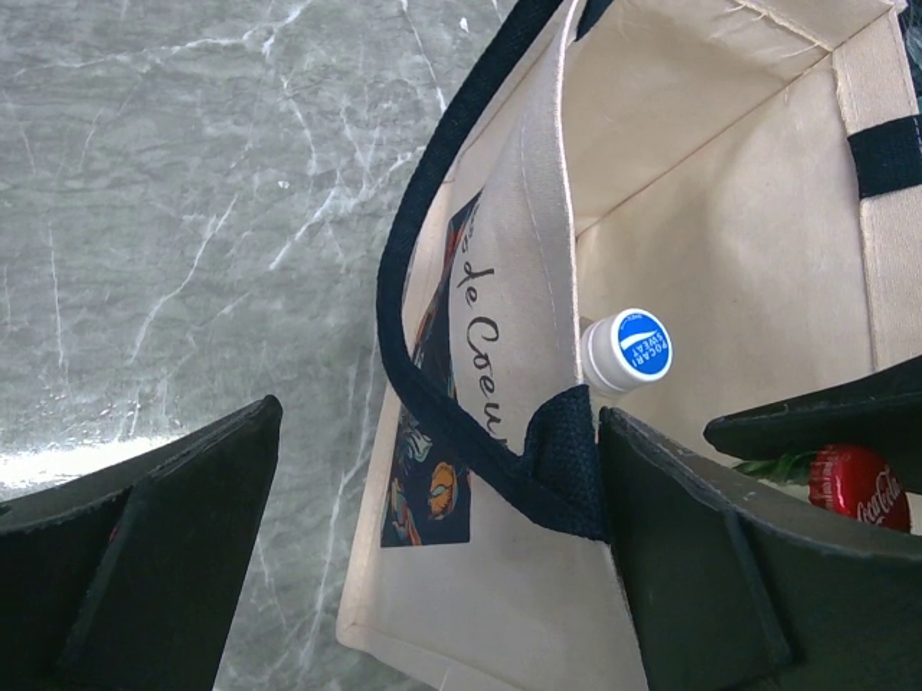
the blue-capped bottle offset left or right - 6.7 cm right
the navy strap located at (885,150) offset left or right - 20.2 cm right
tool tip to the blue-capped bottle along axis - 5.3 cm
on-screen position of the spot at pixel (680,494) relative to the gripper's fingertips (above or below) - below
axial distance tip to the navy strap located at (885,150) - 15.8 cm
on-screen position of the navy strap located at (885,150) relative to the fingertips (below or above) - above
